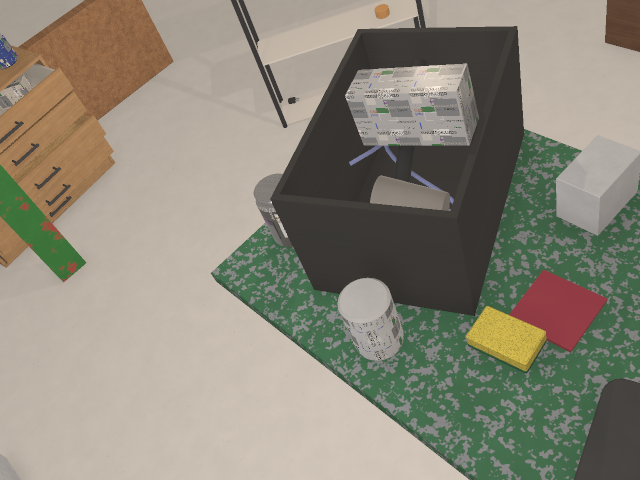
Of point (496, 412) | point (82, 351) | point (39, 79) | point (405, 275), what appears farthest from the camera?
point (39, 79)

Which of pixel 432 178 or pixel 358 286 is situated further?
pixel 432 178

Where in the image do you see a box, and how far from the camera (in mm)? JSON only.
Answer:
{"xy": [597, 184], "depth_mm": 964}

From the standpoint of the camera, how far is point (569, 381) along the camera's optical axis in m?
0.89

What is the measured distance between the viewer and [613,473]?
31.22 inches

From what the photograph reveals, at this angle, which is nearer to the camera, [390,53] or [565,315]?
[565,315]

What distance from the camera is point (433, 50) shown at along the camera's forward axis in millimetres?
1099

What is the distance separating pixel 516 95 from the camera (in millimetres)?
1079

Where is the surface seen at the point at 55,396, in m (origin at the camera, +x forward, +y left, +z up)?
(2.143, 0.833, -0.493)

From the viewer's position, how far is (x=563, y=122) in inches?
90.12

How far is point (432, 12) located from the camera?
2892 millimetres

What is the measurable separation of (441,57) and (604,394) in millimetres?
574

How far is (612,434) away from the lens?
2.692 ft

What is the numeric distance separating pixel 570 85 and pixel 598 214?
62.06 inches

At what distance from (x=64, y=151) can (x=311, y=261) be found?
5.699 ft

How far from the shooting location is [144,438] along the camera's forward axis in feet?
6.43

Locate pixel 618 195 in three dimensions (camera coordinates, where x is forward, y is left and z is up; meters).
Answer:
(0.995, -0.437, 0.065)

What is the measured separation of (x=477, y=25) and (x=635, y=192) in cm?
189.3
